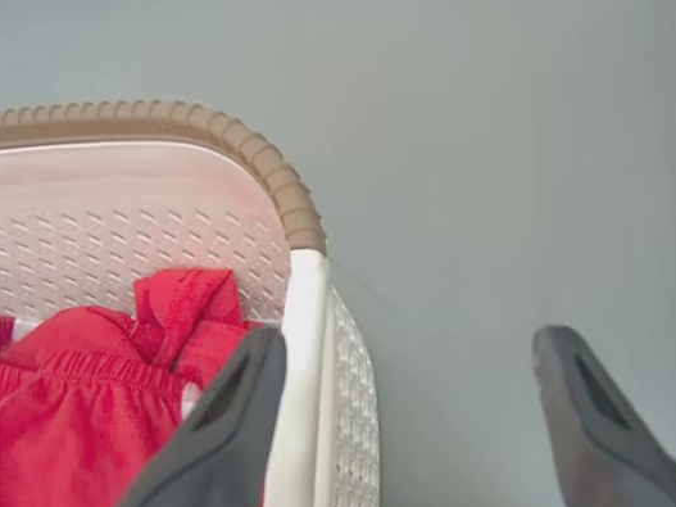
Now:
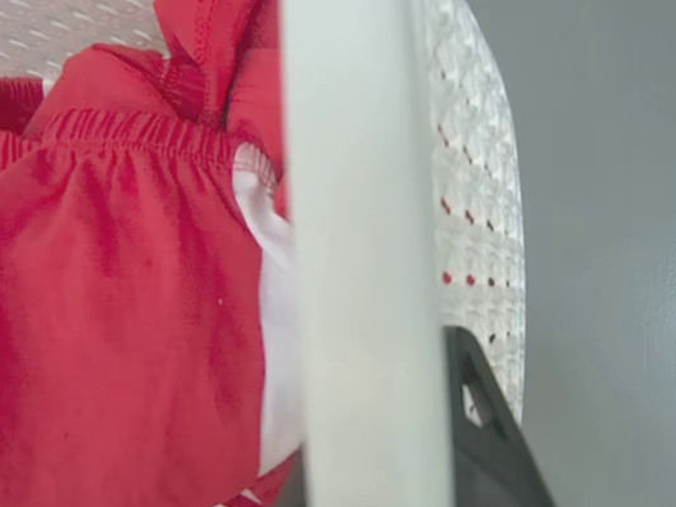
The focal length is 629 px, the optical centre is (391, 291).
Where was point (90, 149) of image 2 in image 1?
[80, 381]
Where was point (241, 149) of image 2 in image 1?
[187, 386]
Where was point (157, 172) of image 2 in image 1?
[129, 400]
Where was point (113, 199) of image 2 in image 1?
[96, 417]
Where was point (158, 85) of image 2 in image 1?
[129, 337]
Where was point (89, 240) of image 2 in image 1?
[76, 445]
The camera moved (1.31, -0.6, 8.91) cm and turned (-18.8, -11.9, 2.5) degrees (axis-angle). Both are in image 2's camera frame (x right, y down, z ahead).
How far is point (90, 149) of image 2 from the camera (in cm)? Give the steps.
Match in image 1: (80, 381)
Lens distortion: small
Without the rotation = (80, 381) rotated by (18.8, 11.9, -2.5) degrees = (229, 183)
Parallax in x = 229 - 90 = 139 px
Pixels from centre = 229 - 391 = -162 px
Depth = (focal length · move right - pixels from centre · move ahead) / parallax = (629 · 1.31 - (-162) · 8.91) / 139 = (823.99 - (-1443.42)) / 139 = 2267.41 / 139 = 16.3 cm
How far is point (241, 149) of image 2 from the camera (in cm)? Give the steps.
Match in image 1: (187, 386)
Lens distortion: small
Without the rotation = (187, 386) rotated by (18.8, 11.9, -2.5) degrees = (324, 183)
Parallax in x = 324 - 241 = 83 px
Pixels from centre = 324 - 391 = -67 px
Depth = (focal length · move right - pixels from centre · move ahead) / parallax = (629 · 1.31 - (-67) · 8.91) / 83 = (823.99 - (-596.97)) / 83 = 1420.96 / 83 = 17.1 cm
